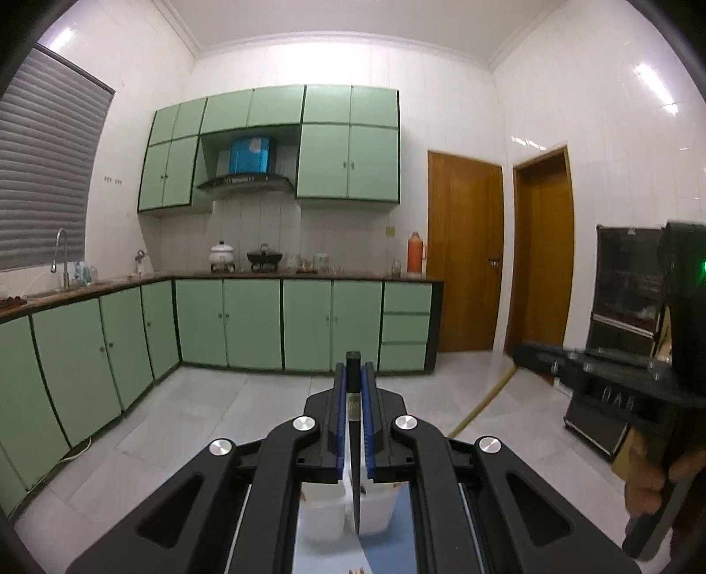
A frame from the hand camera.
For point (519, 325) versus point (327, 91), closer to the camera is point (327, 91).
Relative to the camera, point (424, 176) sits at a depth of 2.3 meters.
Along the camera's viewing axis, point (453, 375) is 2.1 meters out.
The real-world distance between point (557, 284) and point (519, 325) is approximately 0.7 meters.
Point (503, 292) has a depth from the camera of 2.5 meters.
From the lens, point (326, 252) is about 2.4 meters away.
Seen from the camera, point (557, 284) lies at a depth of 1.9 meters.
